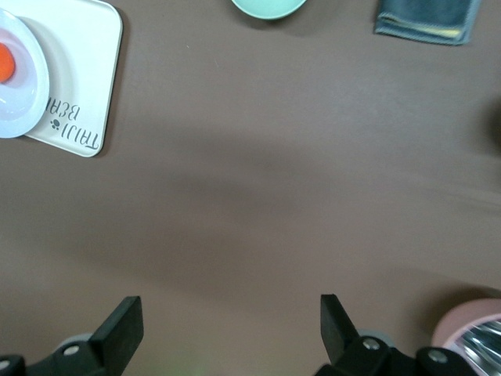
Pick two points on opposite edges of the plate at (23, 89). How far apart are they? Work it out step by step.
Real size ≈ 19.5 cm
Edges: (24, 23), (24, 133)
Apparent size = 133 − 23 = 110 px
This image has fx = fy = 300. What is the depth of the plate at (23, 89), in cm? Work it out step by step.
Distance from the camera = focal length × real size / apparent size = 300 × 19.5 / 110 = 53.2 cm
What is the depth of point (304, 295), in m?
0.544
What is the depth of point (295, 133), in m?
0.487
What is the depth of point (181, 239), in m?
0.571
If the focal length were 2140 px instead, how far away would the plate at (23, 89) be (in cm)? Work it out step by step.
Distance from the camera = focal length × real size / apparent size = 2140 × 19.5 / 110 = 379.4 cm
